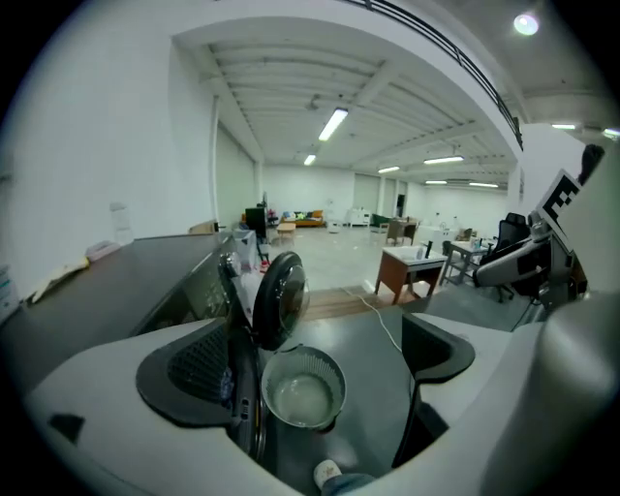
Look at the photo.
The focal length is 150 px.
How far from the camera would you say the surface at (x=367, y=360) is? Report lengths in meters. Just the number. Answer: 0.74
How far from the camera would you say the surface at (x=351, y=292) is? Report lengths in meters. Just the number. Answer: 1.72
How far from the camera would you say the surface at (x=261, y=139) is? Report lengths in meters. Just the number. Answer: 3.19
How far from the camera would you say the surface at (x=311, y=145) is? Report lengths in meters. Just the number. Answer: 3.67
